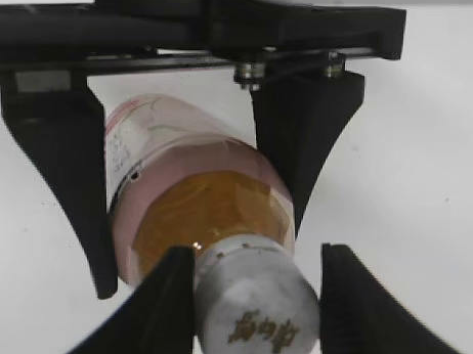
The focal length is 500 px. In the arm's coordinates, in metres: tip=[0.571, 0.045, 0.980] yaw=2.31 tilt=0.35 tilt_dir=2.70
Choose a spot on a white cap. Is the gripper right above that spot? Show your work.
White cap: pixel (257, 326)
Spot straight below the gripper: (259, 285)
Error right in the image ~ -0.004 m
Error up in the image ~ -0.004 m
Image right, in the arm's axes = (cos(yaw), sin(yaw)) = (cos(2.31), sin(2.31)) = (-0.674, 0.739)
Image up, in the arm's axes = (-sin(yaw), cos(yaw)) = (-0.739, -0.674)
Move = error right * image right + error up * image up = -0.004 * (-0.674, 0.739) + (-0.004) * (-0.739, -0.674) = (0.006, 0.000) m
Target = tip + move = (0.571, 0.045) + (0.006, 0.000) = (0.577, 0.045) m
Length of the move = sqrt(0.006**2 + 0.000**2) = 0.006 m
Lined up (within 0.02 m)? 0.006 < 0.02, so yes
